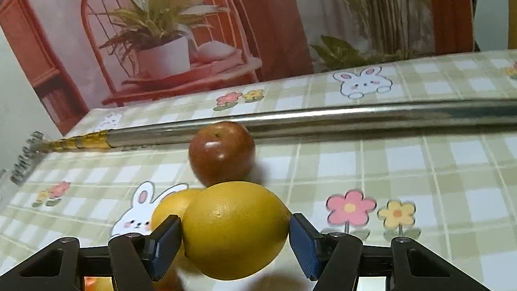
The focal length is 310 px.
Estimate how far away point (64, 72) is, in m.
0.760
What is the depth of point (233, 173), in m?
0.274
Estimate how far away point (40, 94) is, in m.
0.826
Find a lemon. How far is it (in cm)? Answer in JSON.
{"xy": [236, 230], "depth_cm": 12.4}
